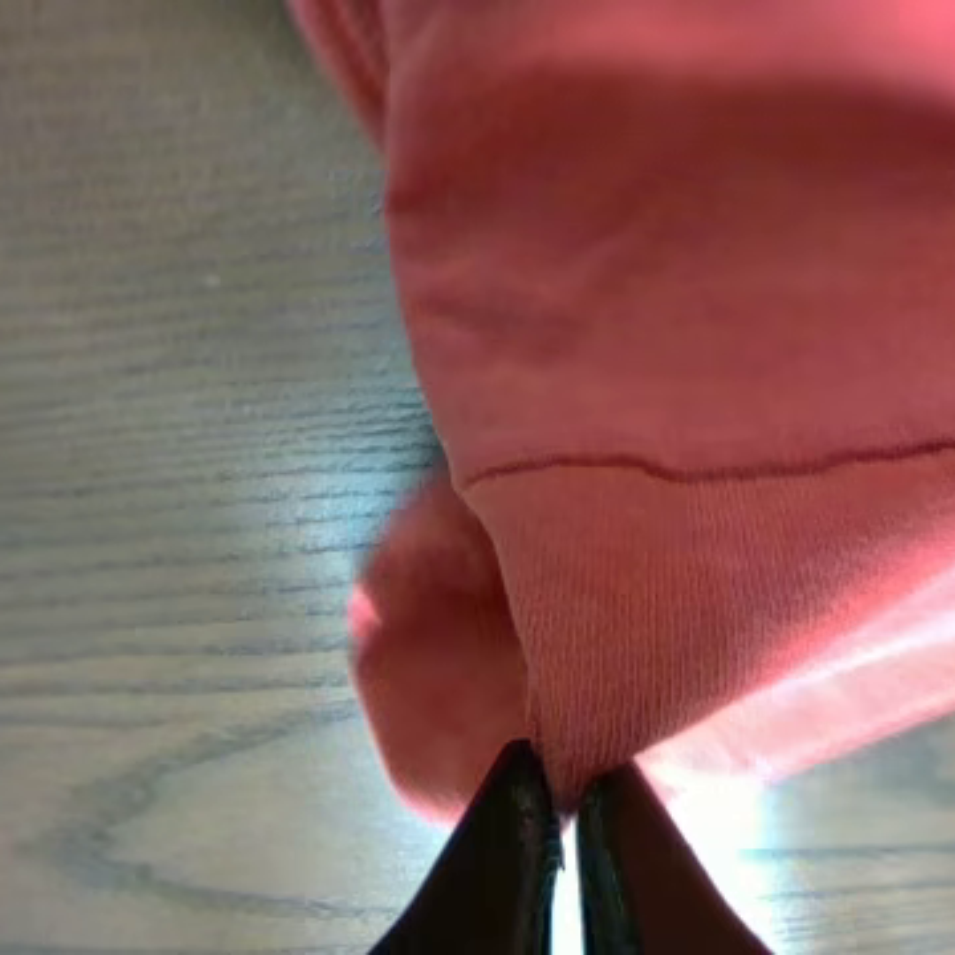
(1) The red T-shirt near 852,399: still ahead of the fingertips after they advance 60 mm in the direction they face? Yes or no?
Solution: Yes.
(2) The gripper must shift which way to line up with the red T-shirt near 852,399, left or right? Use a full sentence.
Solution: Relative to the gripper, the red T-shirt near 852,399 is on the right.
